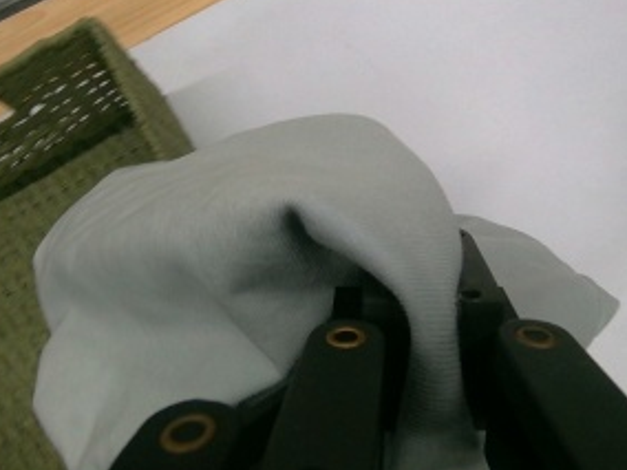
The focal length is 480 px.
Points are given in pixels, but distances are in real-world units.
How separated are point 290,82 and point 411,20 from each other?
124mm

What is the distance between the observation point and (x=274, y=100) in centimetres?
42.4

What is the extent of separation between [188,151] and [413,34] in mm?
222

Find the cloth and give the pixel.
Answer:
(228, 287)

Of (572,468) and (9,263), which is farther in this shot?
(9,263)

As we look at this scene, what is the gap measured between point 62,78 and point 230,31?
150 millimetres

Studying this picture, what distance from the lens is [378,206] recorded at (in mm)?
90

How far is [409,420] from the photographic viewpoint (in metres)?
0.084

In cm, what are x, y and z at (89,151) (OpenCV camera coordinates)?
(-18.6, -7.0, 42.1)

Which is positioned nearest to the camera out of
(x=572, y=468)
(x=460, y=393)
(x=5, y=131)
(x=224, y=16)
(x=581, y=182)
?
(x=572, y=468)

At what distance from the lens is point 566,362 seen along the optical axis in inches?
2.55

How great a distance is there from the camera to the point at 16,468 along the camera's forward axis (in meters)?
0.391

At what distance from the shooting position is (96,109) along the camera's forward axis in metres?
0.391

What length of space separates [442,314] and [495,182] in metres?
0.351

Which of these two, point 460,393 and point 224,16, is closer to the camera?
point 460,393

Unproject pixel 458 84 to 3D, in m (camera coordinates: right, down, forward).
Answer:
(0.129, -0.133, 0.414)

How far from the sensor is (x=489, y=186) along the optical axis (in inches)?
15.74

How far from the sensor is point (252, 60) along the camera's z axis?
1.410ft
